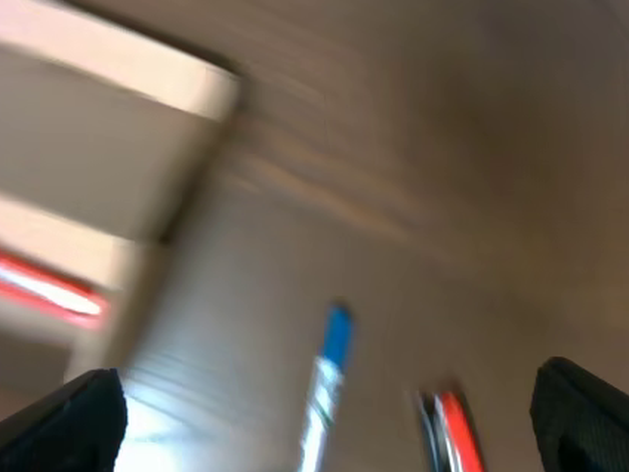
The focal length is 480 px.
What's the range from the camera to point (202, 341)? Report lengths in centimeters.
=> Around 35 cm.
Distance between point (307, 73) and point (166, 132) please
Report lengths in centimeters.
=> 11 cm
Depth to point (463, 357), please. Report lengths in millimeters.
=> Somewhere near 381 mm.
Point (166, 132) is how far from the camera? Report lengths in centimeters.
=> Estimated at 32 cm.
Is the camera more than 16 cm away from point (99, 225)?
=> Yes.
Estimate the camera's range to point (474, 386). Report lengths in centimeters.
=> It's 38 cm away.
